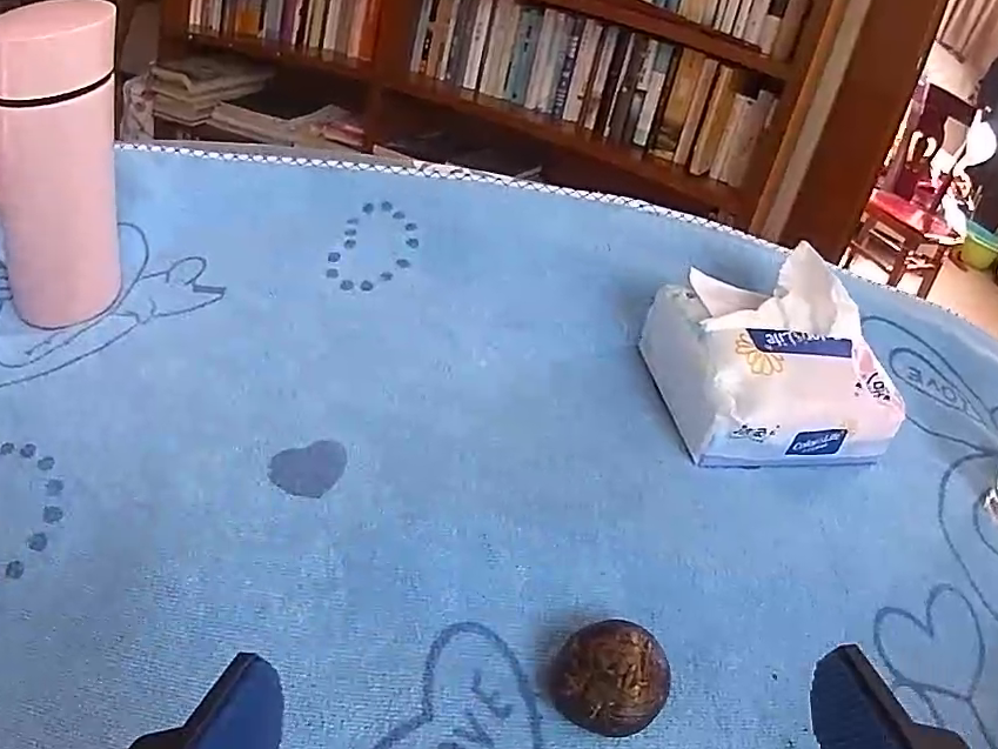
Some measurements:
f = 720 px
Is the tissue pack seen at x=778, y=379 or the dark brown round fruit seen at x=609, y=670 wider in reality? the tissue pack
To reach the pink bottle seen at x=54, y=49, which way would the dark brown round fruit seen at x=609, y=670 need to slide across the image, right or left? left
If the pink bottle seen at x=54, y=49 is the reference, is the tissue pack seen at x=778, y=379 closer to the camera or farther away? farther
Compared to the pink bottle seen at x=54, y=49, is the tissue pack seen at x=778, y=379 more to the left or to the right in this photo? right
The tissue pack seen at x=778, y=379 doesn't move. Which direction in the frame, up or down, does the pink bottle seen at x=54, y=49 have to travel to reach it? down
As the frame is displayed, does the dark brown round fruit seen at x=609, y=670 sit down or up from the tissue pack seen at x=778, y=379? down
